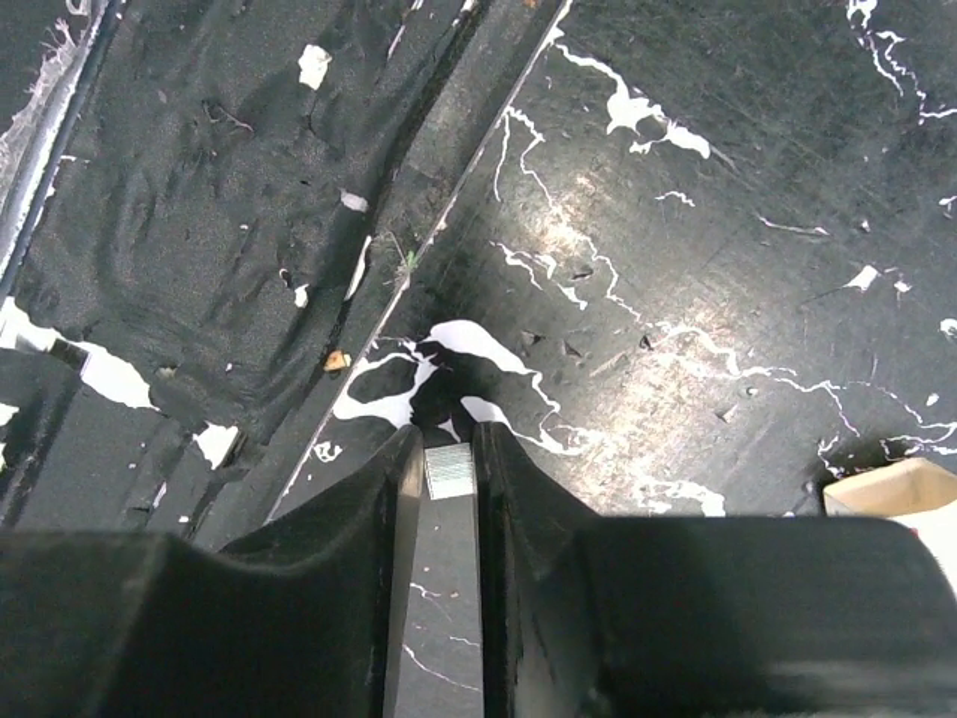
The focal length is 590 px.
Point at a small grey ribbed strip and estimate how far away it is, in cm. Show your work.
Pixel: (450, 471)
Opposite edges: (446, 445), (453, 497)
Apparent size = sqrt((453 - 446)^2 + (497 - 445)^2) = 52 px
Actual size ≈ 1.4 cm
Distance from the camera = focal length * actual size / apparent size = 590 * 1.4 / 52 = 15.9 cm
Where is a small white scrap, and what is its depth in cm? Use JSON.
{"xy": [314, 60], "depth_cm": 12.5}
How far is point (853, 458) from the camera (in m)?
0.16
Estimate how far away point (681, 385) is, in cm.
15.2
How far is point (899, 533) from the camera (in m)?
0.03
